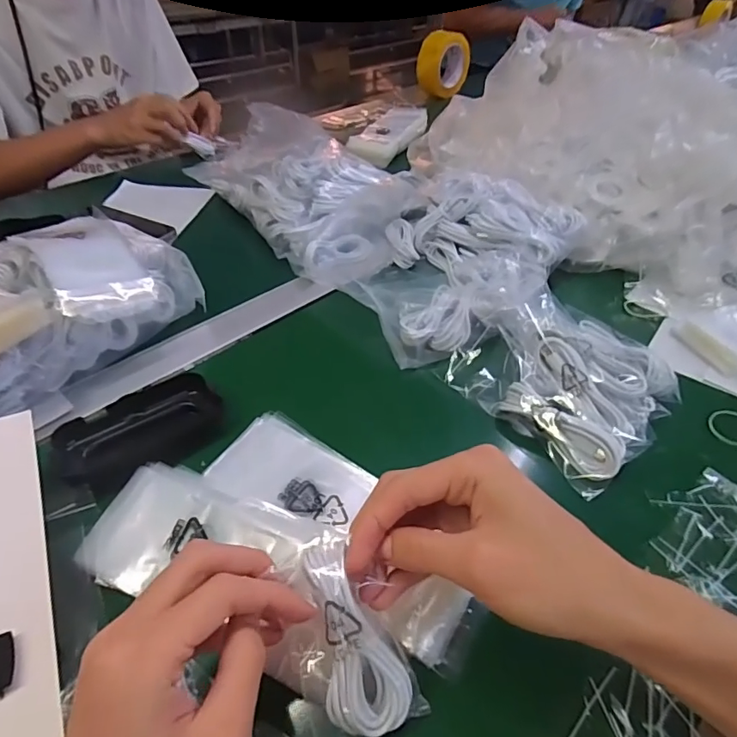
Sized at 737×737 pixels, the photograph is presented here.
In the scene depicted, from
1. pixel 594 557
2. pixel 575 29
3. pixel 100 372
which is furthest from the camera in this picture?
pixel 575 29

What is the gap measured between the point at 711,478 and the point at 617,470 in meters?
0.07

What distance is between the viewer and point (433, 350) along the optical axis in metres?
0.44

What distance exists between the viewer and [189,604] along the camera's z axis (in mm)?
197

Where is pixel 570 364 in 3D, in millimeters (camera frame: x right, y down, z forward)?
(155, -3, 382)

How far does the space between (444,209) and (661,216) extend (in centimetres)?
22.2

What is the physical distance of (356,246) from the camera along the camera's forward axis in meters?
0.56

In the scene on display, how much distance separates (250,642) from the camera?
0.21 metres

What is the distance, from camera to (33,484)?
0.29m

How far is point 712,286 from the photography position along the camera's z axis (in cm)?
49.2

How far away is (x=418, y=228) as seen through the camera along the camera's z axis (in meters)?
0.57

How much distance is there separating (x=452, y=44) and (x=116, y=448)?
971mm

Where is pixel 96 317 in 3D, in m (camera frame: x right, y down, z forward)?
(-0.206, -0.039, 0.378)

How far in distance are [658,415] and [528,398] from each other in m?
0.10

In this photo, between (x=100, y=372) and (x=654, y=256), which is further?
(x=654, y=256)

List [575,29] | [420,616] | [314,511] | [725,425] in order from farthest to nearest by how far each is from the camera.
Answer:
[575,29]
[725,425]
[314,511]
[420,616]

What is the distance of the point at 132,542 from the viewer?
0.30m

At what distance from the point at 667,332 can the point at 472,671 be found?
1.189 feet

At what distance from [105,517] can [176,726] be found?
163 mm

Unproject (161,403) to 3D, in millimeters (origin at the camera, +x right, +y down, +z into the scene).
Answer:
(-159, 27, 384)

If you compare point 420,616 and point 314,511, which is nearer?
point 420,616

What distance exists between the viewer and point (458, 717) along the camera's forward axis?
0.25m

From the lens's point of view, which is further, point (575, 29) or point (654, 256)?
point (575, 29)
